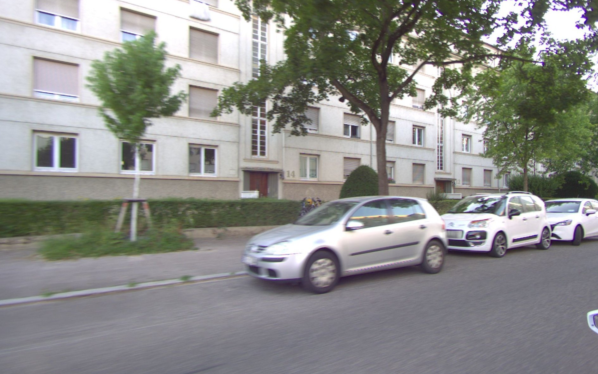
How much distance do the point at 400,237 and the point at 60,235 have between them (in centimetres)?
761

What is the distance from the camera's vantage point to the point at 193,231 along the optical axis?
9.68 meters

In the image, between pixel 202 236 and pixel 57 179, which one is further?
pixel 57 179

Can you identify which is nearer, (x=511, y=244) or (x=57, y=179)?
(x=511, y=244)

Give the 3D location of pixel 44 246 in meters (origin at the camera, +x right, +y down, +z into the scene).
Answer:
(-5.80, 1.29, 7.11)

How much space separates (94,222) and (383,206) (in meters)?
7.54

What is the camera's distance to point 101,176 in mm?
14497

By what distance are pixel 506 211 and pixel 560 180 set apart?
29186 mm

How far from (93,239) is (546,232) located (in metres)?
12.7

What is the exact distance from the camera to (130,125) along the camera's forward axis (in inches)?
306

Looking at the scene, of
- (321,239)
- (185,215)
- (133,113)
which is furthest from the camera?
(185,215)

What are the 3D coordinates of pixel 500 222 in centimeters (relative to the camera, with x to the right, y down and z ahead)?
(516, 87, 794)

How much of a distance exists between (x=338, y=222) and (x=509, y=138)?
1811cm

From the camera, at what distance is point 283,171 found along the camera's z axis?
1938 centimetres

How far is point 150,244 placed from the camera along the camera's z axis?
7.96 meters

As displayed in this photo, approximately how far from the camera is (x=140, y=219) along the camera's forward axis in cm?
920

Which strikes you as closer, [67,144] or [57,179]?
[57,179]

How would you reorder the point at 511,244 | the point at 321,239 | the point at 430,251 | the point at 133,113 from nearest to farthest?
the point at 321,239
the point at 430,251
the point at 133,113
the point at 511,244

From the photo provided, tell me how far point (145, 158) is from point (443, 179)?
24494mm

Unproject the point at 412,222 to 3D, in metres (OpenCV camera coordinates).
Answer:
(2.11, 0.63, 5.78)

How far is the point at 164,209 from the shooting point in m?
9.46

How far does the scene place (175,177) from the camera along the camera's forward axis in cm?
1612

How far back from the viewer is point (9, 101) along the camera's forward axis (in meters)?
12.9
